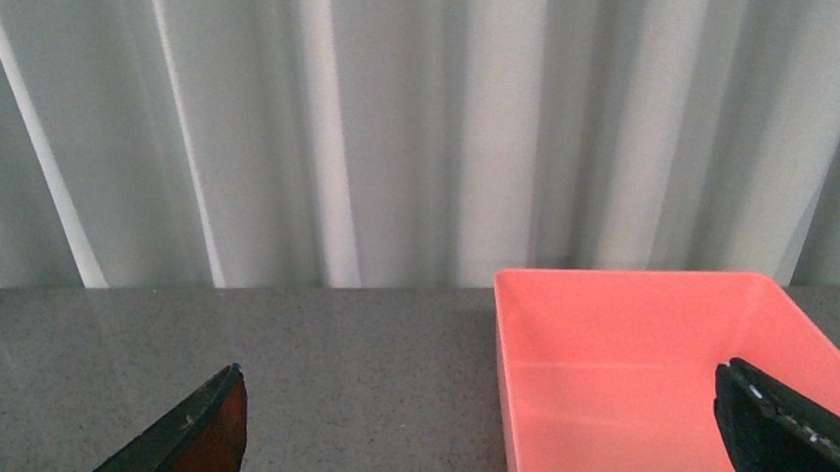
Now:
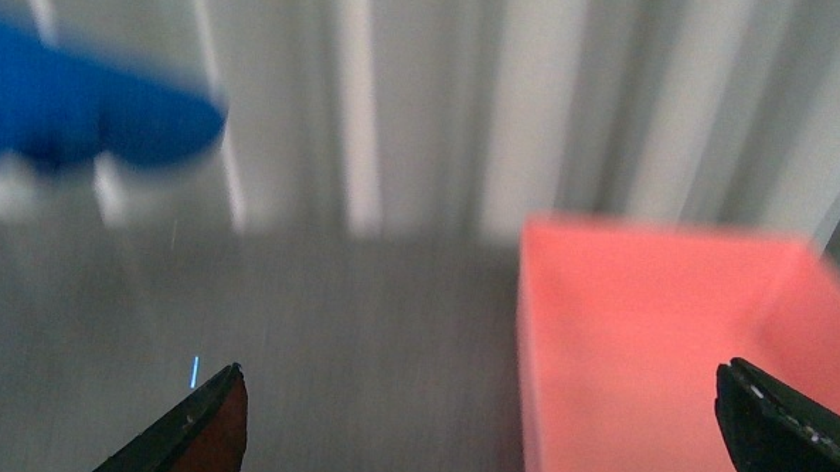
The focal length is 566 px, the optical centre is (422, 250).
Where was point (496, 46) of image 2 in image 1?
[460, 105]
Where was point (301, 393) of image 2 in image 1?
[285, 450]
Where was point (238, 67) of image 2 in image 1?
[215, 136]
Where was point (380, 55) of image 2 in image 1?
[351, 119]
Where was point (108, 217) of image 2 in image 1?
[88, 288]
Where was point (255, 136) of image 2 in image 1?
[233, 201]
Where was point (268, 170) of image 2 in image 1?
[247, 233]
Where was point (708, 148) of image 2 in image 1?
[667, 189]
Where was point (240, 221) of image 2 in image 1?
[220, 285]
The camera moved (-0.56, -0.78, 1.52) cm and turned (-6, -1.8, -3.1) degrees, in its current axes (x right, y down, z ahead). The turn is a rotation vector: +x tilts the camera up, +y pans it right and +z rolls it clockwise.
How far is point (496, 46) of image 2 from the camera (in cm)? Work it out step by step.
Match in image 1: (460, 105)
Lens distortion: small
Without the rotation = (460, 105) rotated by (6, 1.8, 3.1) degrees = (489, 42)
Disparity in x = 489 - 496 = -7 px, too small to triangulate
Depth by eye: about 55.3 cm
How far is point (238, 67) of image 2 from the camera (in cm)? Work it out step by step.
Match in image 1: (215, 136)
Lens distortion: small
Without the rotation = (215, 136) rotated by (6, 1.8, 3.1) degrees = (238, 64)
Disparity in y = 64 - 67 = -3 px, too small to triangulate
Depth by eye: about 57.6 cm
